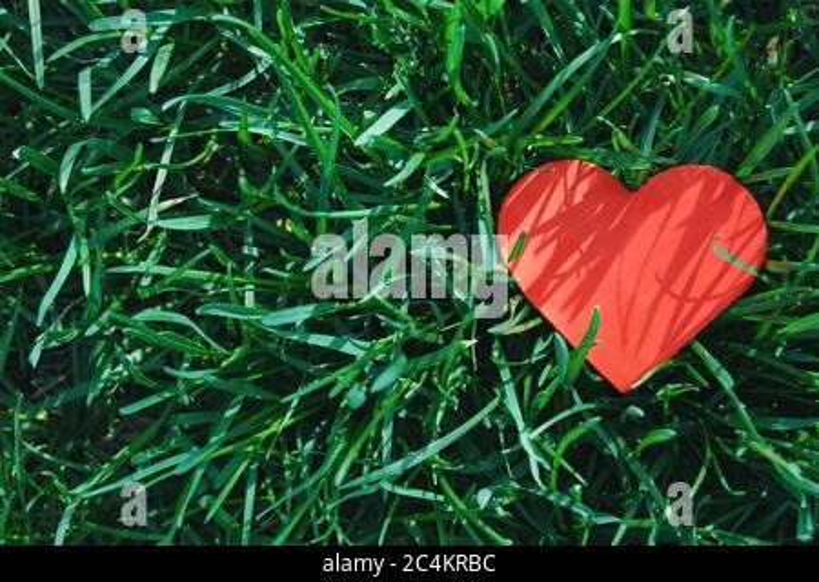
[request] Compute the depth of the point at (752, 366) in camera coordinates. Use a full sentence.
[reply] The point at (752, 366) is at a depth of 0.71 m.
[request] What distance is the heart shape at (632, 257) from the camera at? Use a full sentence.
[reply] The heart shape at (632, 257) is at a depth of 0.69 m.
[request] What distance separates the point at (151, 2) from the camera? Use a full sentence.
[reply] From where the picture was taken, the point at (151, 2) is about 0.72 m away.
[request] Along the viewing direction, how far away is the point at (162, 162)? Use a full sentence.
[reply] From the viewpoint of this photo, the point at (162, 162) is 0.71 m away.
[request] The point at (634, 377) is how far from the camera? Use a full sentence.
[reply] The distance from the camera to the point at (634, 377) is 0.69 m.
